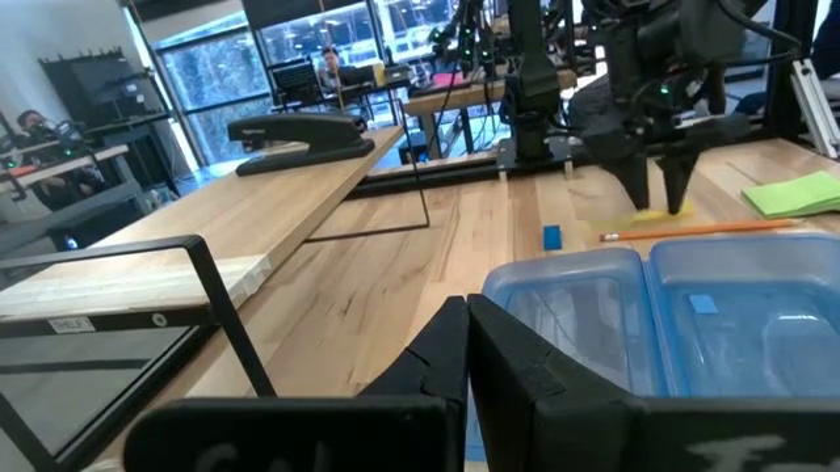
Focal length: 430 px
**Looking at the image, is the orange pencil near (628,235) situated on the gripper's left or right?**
Right

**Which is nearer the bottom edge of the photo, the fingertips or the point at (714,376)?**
The point at (714,376)

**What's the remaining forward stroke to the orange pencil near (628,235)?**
35 centimeters

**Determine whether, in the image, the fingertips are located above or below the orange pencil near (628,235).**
Below

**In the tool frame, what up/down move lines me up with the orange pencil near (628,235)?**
Down: 10 centimeters

